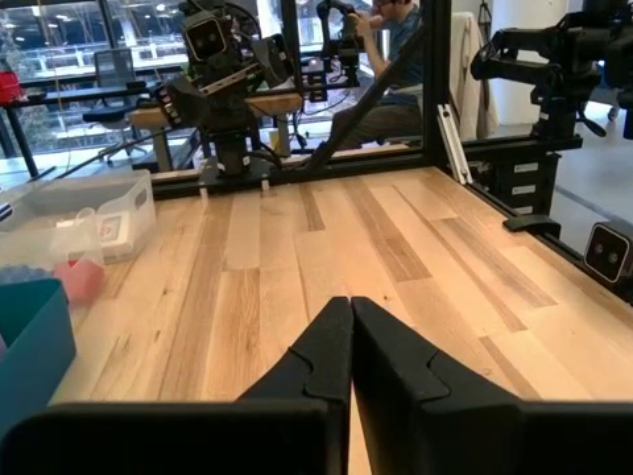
<question>Identify whichever of the surface at x=342, y=355 and the surface at x=234, y=44 lies farther from the camera.</question>
<answer>the surface at x=234, y=44</answer>
<question>So how far away from us is the surface at x=576, y=223 in this picture?</question>
<answer>95.9 inches</answer>
<question>quick q: the surface at x=574, y=198 farther from cam than the surface at x=621, y=298?</question>
<answer>yes</answer>
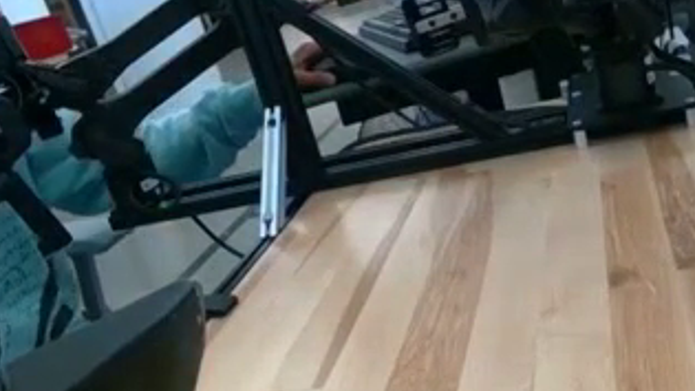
<question>Identify whichever of the surface at x=358, y=228 and the surface at x=283, y=146 lies farther from the camera.</question>
<answer>the surface at x=283, y=146</answer>
<question>So how far away from us is the surface at x=323, y=180 in this picture?</question>
<answer>32.7 inches</answer>
<question>quick q: the surface at x=420, y=350 farther from cam than the surface at x=488, y=71?</question>
<answer>no</answer>
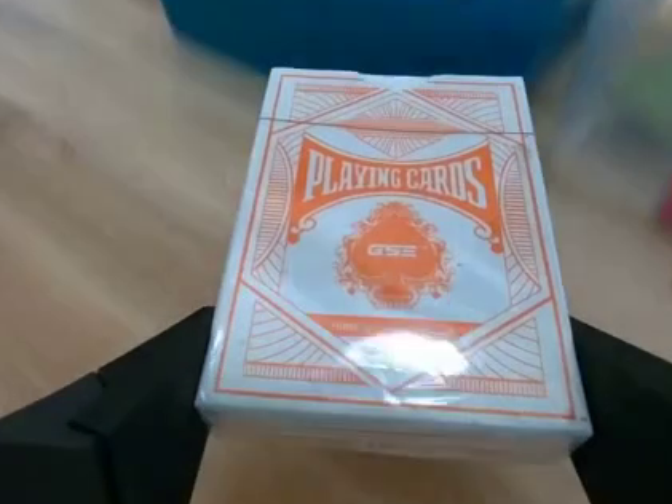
<question>Identify whichever of the surface at x=133, y=169 and the surface at x=192, y=303 lies farther from the camera.</question>
<answer>the surface at x=133, y=169</answer>
<question>So how far away from us is the surface at x=286, y=434 in this picture?</question>
<answer>3.7 inches</answer>
<question>quick q: the surface at x=414, y=437 farther from cam than the surface at x=217, y=487?</question>
<answer>no</answer>
